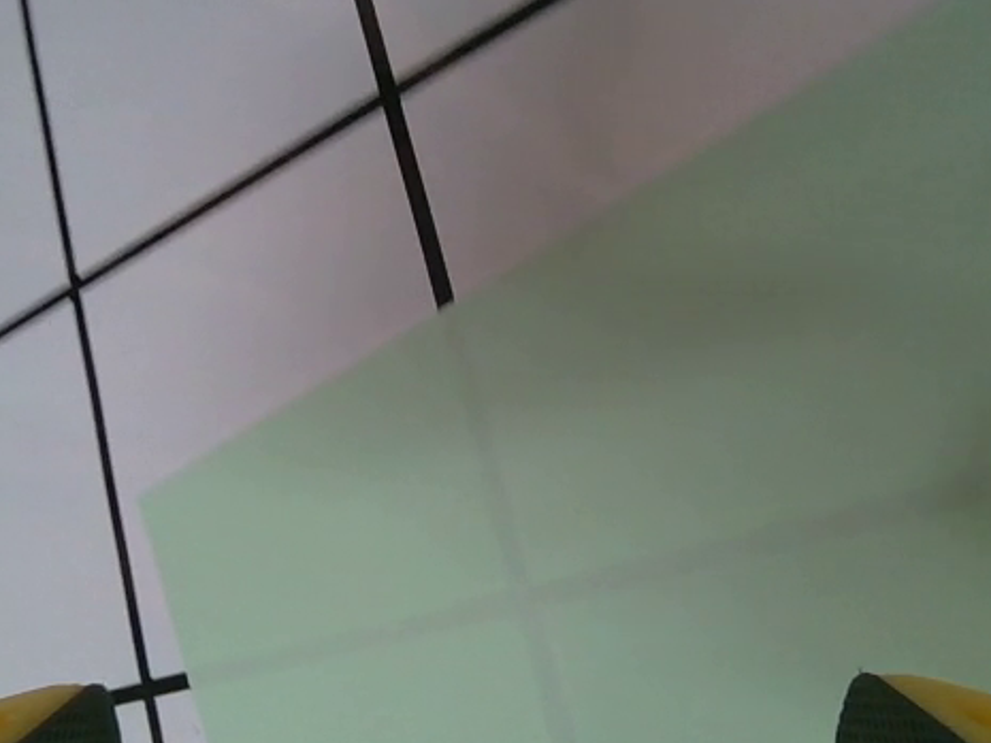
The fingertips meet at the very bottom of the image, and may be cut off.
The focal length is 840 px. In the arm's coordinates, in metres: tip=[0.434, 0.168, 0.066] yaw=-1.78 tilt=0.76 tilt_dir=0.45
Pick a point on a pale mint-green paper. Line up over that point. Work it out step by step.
Pale mint-green paper: pixel (533, 601)
Spot straight below the gripper: (635, 652)
Error right in the picture ≈ -0.018 m
Error up in the picture ≈ 0.008 m
Picture right, in the arm's axes = (cos(yaw), sin(yaw)) = (cos(-1.78), sin(-1.78)) = (-0.208, -0.978)
Picture up, in the arm's axes = (-sin(yaw), cos(yaw)) = (0.978, -0.208)
Move = error right × picture right + error up × picture up = -0.018 × (-0.208, -0.978) + 0.008 × (0.978, -0.208) = (0.012, 0.016) m
Goal = tip + move = (0.434, 0.168) + (0.012, 0.016) = (0.446, 0.184) m
Length of the move = √(0.012² + 0.016²) = 0.02000 m
Lined up before the move (within 0.02 m)? 0.02000 ≥ 0.02, so no
